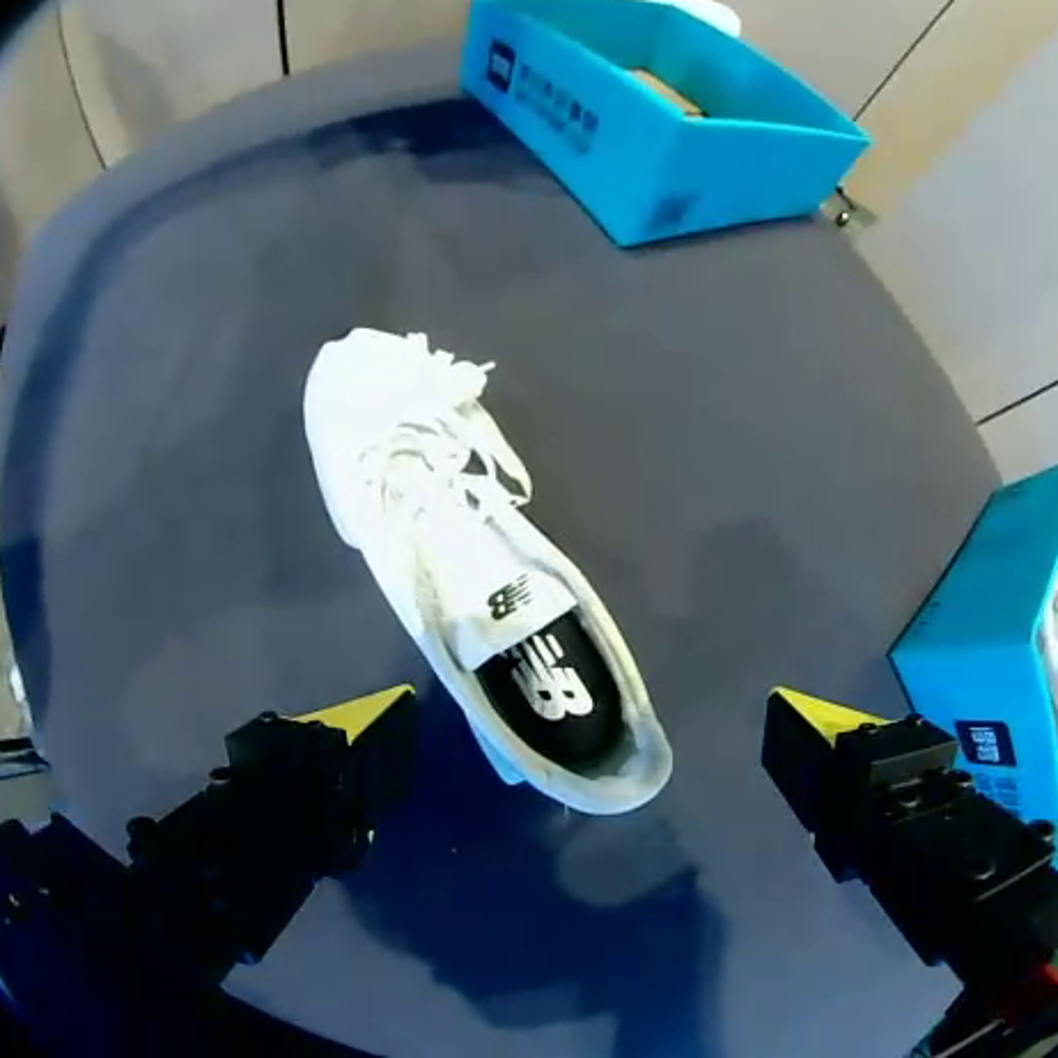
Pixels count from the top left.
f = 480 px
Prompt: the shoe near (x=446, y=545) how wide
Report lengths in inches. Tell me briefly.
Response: The shoe near (x=446, y=545) is roughly 3 in across.

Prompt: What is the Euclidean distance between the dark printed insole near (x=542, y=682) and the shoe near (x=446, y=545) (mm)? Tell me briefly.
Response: Going straight from the dark printed insole near (x=542, y=682) to the shoe near (x=446, y=545) covers 92 mm.

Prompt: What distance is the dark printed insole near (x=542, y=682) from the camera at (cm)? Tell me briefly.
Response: The dark printed insole near (x=542, y=682) appears at a camera distance of 24 cm.

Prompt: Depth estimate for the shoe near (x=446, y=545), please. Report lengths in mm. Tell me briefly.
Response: The depth of the shoe near (x=446, y=545) is 190 mm.

